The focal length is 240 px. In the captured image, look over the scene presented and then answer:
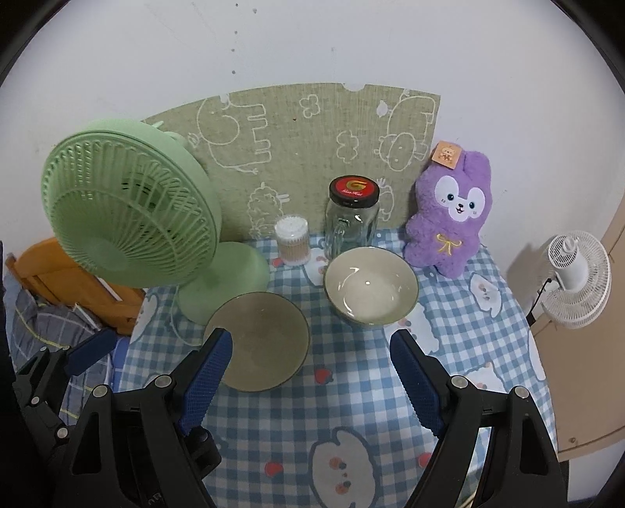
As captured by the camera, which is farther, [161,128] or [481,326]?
[481,326]

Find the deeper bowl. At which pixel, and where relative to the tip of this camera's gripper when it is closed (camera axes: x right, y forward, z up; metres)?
(370, 289), offset (0.086, 0.210, 0.007)

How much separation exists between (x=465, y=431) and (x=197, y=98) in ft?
1.346

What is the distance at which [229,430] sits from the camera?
242 millimetres

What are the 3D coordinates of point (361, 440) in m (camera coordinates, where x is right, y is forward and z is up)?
(0.061, 0.230, -0.205)

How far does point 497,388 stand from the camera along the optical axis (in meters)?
0.240

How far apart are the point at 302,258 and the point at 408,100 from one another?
31.2cm

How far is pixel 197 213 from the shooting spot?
17.5cm

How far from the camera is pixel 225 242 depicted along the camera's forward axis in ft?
1.515

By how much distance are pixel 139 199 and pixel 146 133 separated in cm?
4.8

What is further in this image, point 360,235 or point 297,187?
point 297,187

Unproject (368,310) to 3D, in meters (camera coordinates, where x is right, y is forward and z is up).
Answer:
(0.080, 0.322, -0.057)

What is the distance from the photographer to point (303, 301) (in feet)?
1.208

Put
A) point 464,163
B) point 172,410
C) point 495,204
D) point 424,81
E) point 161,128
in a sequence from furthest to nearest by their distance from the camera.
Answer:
point 495,204, point 464,163, point 161,128, point 424,81, point 172,410

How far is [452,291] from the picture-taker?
14.11 inches

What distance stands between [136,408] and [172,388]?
17 mm

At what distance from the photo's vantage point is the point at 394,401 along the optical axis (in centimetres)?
25.8

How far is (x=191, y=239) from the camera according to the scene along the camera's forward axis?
18.9cm

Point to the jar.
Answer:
[352,218]
